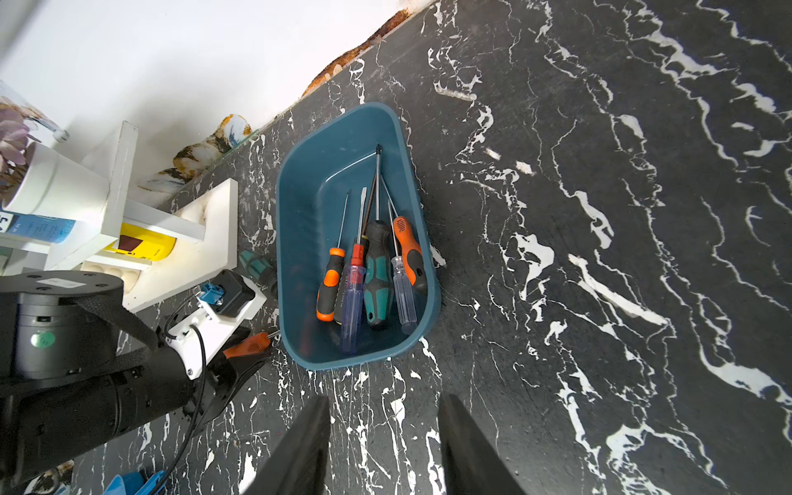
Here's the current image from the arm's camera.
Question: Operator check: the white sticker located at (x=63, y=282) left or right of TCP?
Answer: left

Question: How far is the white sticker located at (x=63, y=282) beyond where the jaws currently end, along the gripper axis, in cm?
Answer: 11 cm

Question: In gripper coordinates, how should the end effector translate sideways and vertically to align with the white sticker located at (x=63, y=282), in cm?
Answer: left: 25 cm and down: 3 cm

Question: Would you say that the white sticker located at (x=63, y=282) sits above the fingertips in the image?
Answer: yes

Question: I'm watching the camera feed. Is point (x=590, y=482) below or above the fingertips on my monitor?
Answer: below

